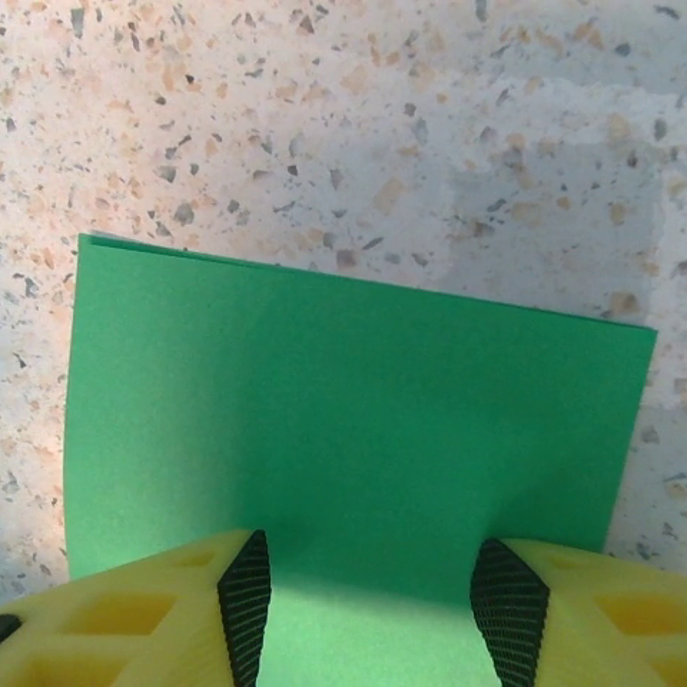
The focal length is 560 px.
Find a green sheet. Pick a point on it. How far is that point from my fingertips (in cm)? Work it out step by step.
Where the fingertips would meet: pixel (381, 557), depth: about 9.3 cm
Green sheet: pixel (381, 425), depth: about 9.0 cm
Ahead = object depth - fingertip depth = 9.0 - 9.3 = -0.3 cm
Right of the fingertips: about 0.0 cm
Down from the fingertips: about -2.2 cm
Straight-line distance = sqrt(ahead^2 + right^2 + down^2) = sqrt((-0.3)^2 + 0.0^2 + (-2.2)^2) = 2.2 cm
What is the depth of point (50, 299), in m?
0.104
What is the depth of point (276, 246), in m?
0.090
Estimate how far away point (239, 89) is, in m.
0.086
